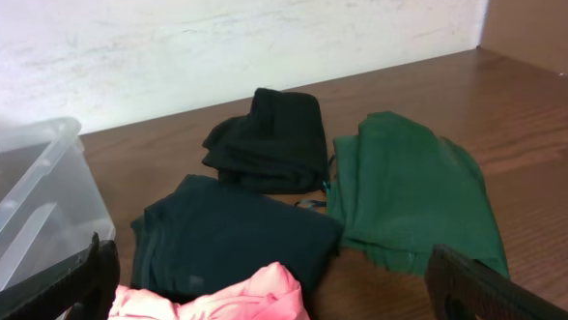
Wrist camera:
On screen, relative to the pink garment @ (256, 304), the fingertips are higher.
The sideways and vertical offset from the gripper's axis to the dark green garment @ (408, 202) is 0.11 m to the right and 0.08 m down.
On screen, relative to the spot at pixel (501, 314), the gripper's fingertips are higher.
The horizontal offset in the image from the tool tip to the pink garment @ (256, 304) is 0.01 m to the left.
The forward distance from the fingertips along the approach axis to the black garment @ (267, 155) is 0.24 m.
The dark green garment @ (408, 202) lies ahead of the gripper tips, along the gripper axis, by 0.15 m.
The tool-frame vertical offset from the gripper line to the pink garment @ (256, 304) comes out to 0.11 m down.
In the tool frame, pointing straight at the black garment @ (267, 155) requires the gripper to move down.
